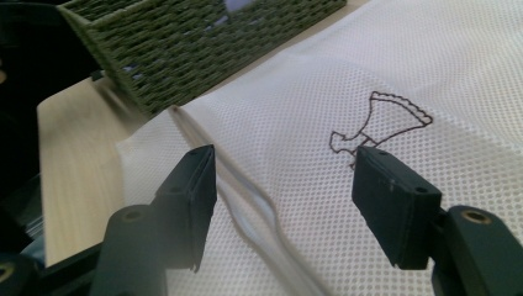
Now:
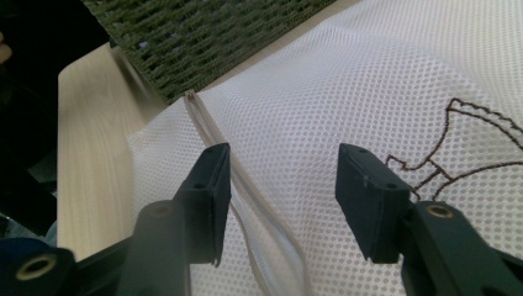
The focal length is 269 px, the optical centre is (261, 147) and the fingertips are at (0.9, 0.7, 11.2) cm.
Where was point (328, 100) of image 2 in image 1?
[288, 102]
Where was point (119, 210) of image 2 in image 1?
[109, 206]
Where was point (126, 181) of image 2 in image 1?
[115, 183]
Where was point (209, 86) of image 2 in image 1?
[189, 101]
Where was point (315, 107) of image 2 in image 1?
[278, 108]
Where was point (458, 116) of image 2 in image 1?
[377, 102]
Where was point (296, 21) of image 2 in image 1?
[259, 54]
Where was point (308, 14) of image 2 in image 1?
[269, 48]
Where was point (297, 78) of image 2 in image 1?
[263, 88]
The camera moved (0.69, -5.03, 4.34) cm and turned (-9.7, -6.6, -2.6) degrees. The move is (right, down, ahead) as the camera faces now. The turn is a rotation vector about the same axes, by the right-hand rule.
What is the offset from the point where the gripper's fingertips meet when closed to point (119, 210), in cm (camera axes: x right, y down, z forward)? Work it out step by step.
Match in image 1: (109, 206)
Lens distortion: small
With the camera's turn undone = (109, 206) rotated by (9.7, 6.6, 2.6) degrees = (149, 152)
Shift in y = 152 - 210 = -58 px
Pixels from centre = 152 - 147 = 5 px
Depth = (focal length · move down - pixels from centre · move ahead) / shift = (269 · (-5.03) - 5 · 4.34) / (-58) = (-1353.07 - 21.7) / (-58) = -1374.77 / (-58) = 23.7 cm
Right of the camera = (x - centre x) · depth / focal length = (119 - 261) · 23.7 / 269 = -12.5 cm
Down from the camera = (y - centre y) · depth / focal length = (210 - 147) · 23.7 / 269 = 5.6 cm
Offset = (right, down, depth) - fingertips = (-12.5, 5.6, 23.7) - (0.9, 0.7, 11.2) = (-13.4, 4.9, 12.5) cm
Would the fingertips close on that exact spot? no
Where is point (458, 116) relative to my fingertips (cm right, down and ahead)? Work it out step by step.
Match in image 1: (377, 102)
Lens distortion: small
With the camera's turn undone = (377, 102) rotated by (9.7, 6.6, 2.6) degrees = (425, 56)
Shift in y = 56 - 116 = -60 px
Pixels from centre = 56 - 147 = -91 px
Depth = (focal length · move down - pixels from centre · move ahead) / shift = (269 · (-5.03) - (-91) · 4.34) / (-60) = (-1353.07 - (-394.94)) / (-60) = -958.13 / (-60) = 16.0 cm
Right of the camera ≈ 11.9 cm
Down from the camera ≈ -1.9 cm
Offset = (right, down, depth) - fingertips = (11.9, -1.9, 16.0) - (0.9, 0.7, 11.2) = (11.0, -2.6, 4.8) cm
Would the fingertips close on that exact spot? no
